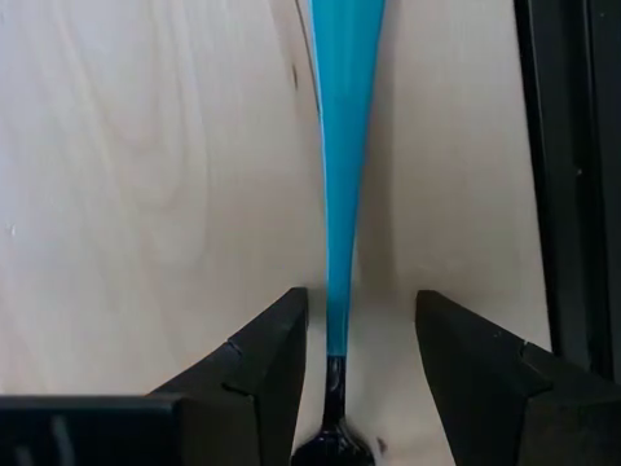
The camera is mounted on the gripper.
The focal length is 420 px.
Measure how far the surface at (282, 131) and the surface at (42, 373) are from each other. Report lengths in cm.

Roughly 9.8 cm.

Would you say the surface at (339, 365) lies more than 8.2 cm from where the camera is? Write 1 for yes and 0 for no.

1

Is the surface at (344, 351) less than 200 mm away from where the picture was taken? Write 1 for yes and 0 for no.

1

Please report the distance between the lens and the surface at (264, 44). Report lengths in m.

Roughly 0.093 m.

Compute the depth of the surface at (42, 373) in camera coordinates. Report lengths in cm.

Roughly 12.2 cm.

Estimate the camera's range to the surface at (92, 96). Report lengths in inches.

Roughly 3.9 in.

